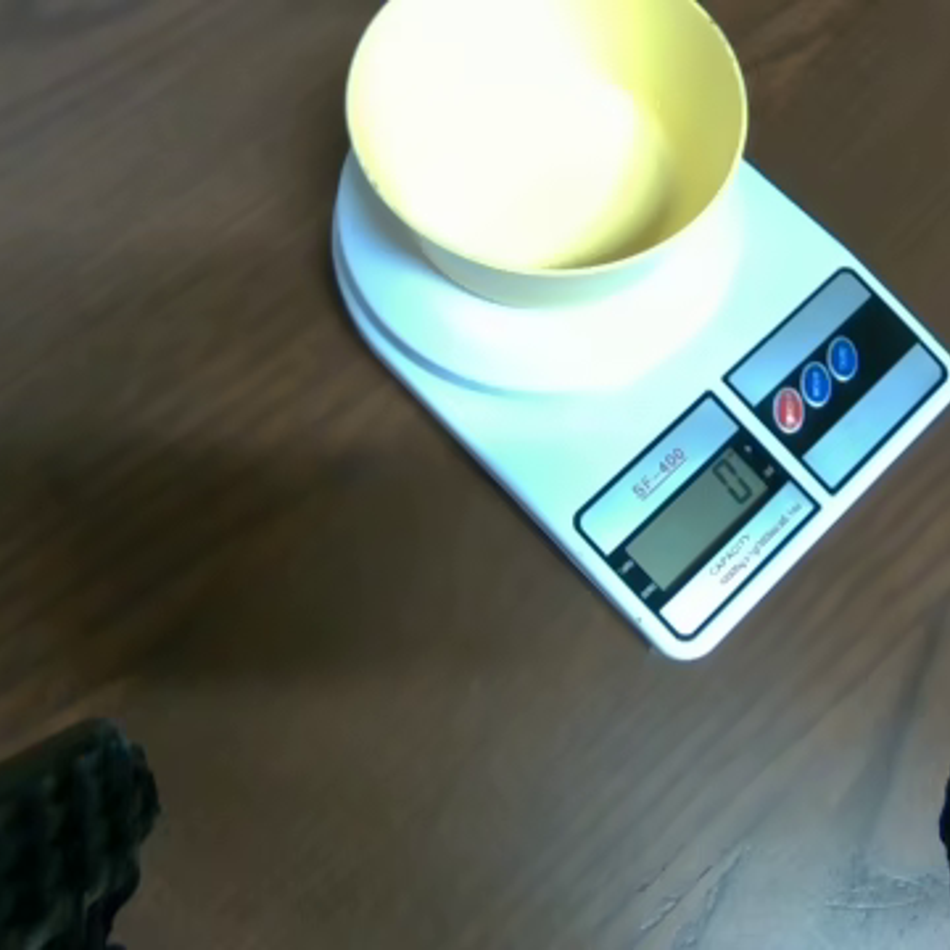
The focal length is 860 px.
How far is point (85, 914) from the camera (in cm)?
8.4
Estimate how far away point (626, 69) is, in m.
0.29
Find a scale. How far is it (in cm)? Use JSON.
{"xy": [687, 412], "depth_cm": 29.2}
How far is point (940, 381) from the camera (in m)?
0.31
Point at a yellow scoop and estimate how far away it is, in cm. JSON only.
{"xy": [544, 109], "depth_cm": 29.7}
